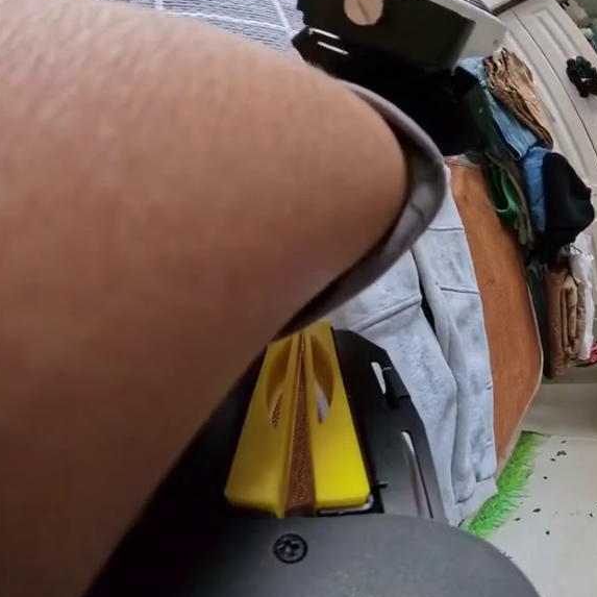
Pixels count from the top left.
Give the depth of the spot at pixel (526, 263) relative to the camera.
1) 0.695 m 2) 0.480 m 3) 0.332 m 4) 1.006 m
1
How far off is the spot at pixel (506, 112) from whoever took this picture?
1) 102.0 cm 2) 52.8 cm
2
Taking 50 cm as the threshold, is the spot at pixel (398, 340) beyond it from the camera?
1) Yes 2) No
2
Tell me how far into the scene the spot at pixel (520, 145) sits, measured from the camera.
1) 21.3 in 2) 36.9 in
1
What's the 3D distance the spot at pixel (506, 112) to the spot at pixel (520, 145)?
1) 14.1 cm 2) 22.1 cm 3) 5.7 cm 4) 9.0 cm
4
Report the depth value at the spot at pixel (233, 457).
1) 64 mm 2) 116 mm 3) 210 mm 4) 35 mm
1
